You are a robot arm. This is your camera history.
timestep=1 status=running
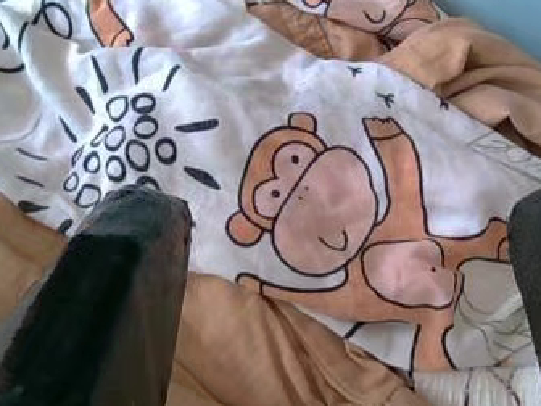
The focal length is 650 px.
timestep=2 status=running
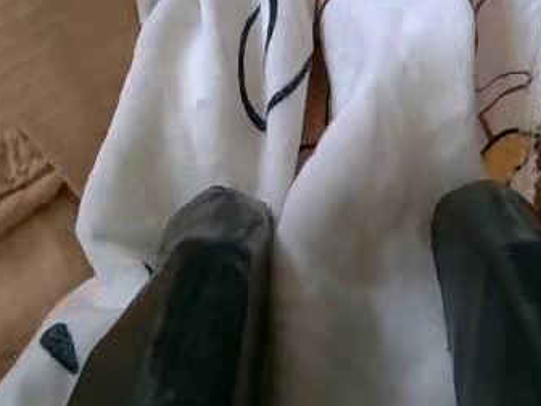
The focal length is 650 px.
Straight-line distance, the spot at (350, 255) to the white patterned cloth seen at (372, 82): 2.5 centimeters.
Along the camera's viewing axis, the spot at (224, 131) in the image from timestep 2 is 10.7 centimeters out.
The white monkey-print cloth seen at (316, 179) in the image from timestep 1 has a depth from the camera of 19.6 centimeters.
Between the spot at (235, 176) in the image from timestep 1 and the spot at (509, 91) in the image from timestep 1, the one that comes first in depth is the spot at (235, 176) in the image from timestep 1.
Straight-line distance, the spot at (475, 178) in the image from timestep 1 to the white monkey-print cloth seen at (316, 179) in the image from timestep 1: 4.9 centimeters.
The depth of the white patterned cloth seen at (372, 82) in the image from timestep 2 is 9.4 centimeters.
